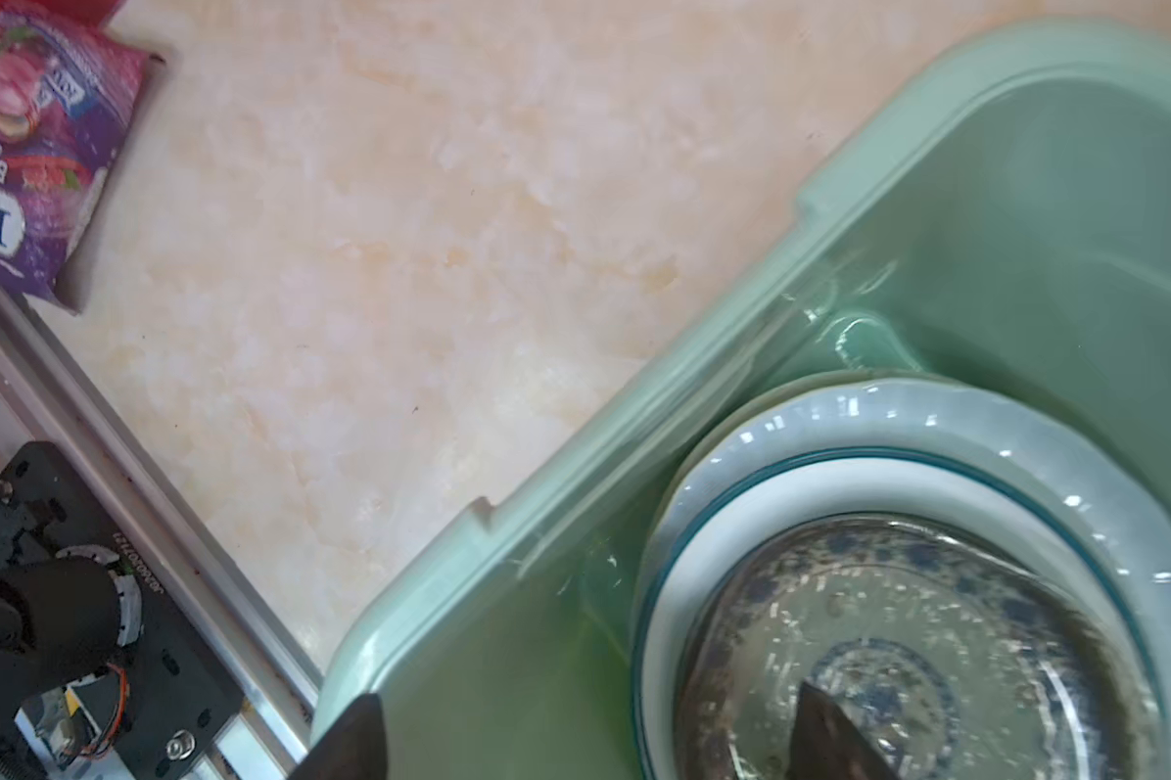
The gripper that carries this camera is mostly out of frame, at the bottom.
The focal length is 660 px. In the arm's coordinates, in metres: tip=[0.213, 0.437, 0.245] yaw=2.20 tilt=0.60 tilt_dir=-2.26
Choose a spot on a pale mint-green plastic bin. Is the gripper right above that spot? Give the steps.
Pale mint-green plastic bin: pixel (553, 483)
Spot straight below the gripper: (649, 565)
Gap right in the image ~ -0.015 m
Gap up in the image ~ 0.032 m
Image right, in the arm's axes = (cos(yaw), sin(yaw)) = (cos(2.20), sin(2.20)) = (-0.589, 0.808)
Image up, in the arm's axes = (-sin(yaw), cos(yaw)) = (-0.808, -0.589)
Move = gap right * image right + gap up * image up = -0.015 * (-0.589, 0.808) + 0.032 * (-0.808, -0.589) = (-0.017, -0.031) m
New position = tip + move = (0.213, 0.437) + (-0.017, -0.031) = (0.196, 0.406) m
Distance to move = sqrt((-0.017)**2 + (-0.031)**2) = 0.035 m
Lined up (within 0.02 m)? 0.035 >= 0.02, so no
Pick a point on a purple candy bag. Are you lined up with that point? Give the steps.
Purple candy bag: pixel (38, 150)
Spot straight below the gripper: (649, 565)
Gap right in the image ~ -0.353 m
Gap up in the image ~ 0.195 m
Image right, in the arm's axes = (cos(yaw), sin(yaw)) = (cos(2.20), sin(2.20)) = (-0.589, 0.808)
Image up, in the arm's axes = (-sin(yaw), cos(yaw)) = (-0.808, -0.589)
Move = gap right * image right + gap up * image up = -0.353 * (-0.589, 0.808) + 0.195 * (-0.808, -0.589) = (0.050, -0.400) m
New position = tip + move = (0.213, 0.437) + (0.050, -0.400) = (0.263, 0.037) m
Distance to move = sqrt(0.050**2 + (-0.400)**2) = 0.403 m
Lined up (within 0.02 m)? 0.403 >= 0.02, so no
